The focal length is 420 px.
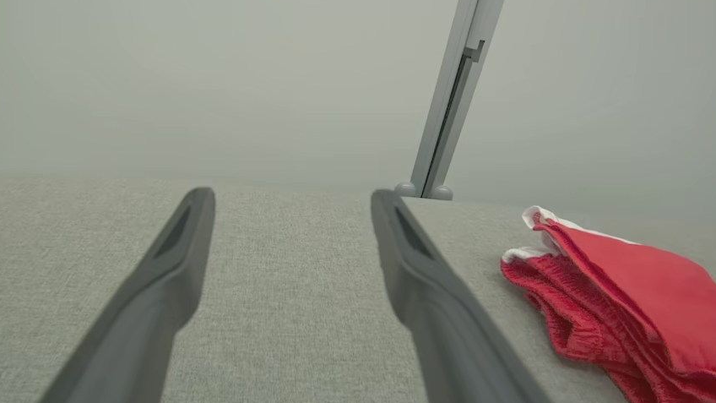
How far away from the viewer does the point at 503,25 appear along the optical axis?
660 mm

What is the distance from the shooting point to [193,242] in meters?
0.083

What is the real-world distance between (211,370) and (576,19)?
725mm

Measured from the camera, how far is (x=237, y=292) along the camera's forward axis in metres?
0.278

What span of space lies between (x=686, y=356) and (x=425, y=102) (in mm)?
537

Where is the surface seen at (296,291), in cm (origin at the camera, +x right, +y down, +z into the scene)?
(-4.3, 6.3, 28.8)

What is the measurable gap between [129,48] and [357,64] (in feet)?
1.187

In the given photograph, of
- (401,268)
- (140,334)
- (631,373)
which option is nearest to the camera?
(140,334)

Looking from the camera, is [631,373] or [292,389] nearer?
[292,389]

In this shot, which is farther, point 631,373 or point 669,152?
point 669,152

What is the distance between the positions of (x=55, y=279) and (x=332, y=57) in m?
0.508

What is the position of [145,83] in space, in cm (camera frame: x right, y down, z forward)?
(-34.2, -19.1, 62.0)

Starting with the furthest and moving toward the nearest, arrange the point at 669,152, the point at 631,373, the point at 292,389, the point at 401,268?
the point at 669,152 > the point at 631,373 > the point at 292,389 > the point at 401,268

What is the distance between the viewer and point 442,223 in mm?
421

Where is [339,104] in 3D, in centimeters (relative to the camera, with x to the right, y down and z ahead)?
(-3.0, -16.4, 68.8)

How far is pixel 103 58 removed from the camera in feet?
1.940

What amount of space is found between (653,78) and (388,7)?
1.577 feet

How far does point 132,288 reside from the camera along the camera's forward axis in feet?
0.232

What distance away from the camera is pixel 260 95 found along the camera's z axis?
0.660m

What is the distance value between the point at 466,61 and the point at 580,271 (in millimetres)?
480

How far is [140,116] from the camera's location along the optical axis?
0.647 m

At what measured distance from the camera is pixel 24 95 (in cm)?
59.9

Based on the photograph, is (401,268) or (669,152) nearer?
(401,268)
